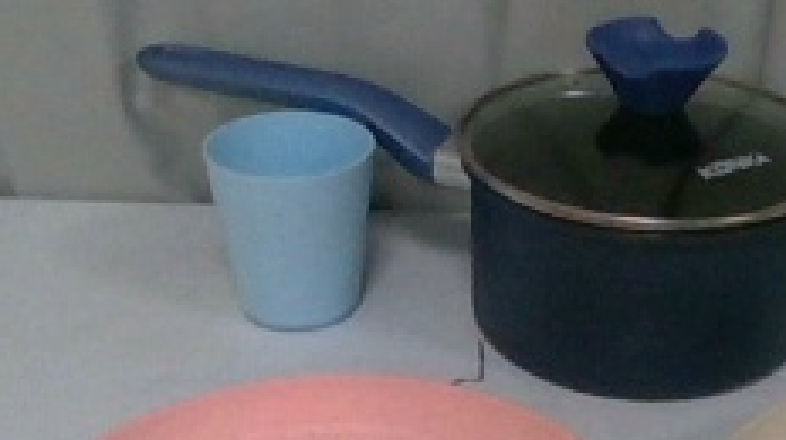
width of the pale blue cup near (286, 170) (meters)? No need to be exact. 0.07 m or so.
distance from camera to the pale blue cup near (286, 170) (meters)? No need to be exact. Roughly 0.64 m from the viewpoint.
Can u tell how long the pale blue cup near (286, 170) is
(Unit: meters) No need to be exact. Probably 0.10 m.
